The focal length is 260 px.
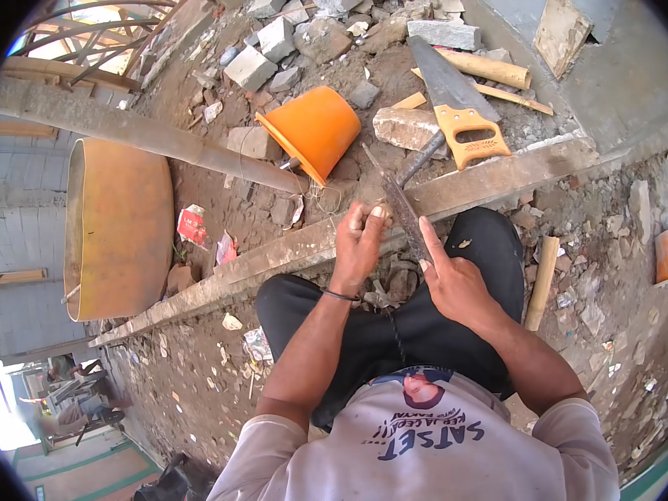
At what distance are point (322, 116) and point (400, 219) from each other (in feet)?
0.937

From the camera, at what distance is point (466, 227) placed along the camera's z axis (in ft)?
1.355

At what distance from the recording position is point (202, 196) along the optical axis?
0.944 meters

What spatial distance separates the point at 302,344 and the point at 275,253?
8.90 inches

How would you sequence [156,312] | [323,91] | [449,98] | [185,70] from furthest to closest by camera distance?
[185,70] > [156,312] > [323,91] > [449,98]

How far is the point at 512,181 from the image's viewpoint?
13.28 inches

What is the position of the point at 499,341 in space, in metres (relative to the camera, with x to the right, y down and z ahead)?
(0.224, 0.124, 0.281)

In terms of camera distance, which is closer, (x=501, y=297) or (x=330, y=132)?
(x=501, y=297)

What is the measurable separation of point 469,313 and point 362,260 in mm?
170

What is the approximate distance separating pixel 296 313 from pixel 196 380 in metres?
1.300

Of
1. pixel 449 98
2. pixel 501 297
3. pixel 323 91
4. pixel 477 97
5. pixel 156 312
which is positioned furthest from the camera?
pixel 156 312

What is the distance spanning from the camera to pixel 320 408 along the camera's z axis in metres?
0.459

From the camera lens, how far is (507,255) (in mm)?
368

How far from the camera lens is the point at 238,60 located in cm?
74.7

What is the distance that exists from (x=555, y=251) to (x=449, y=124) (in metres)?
0.482

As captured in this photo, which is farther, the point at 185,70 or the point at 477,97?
the point at 185,70

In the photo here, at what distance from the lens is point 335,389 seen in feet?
1.522

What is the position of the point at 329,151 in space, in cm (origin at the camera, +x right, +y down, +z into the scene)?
(-1.2, -21.6, 53.0)

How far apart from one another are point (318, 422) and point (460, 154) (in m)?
0.588

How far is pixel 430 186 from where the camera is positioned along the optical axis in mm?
393

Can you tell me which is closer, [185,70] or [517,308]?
[517,308]

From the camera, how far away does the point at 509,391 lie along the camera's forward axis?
0.351 m

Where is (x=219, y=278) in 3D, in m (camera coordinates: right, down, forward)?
(-0.296, 0.070, 0.614)
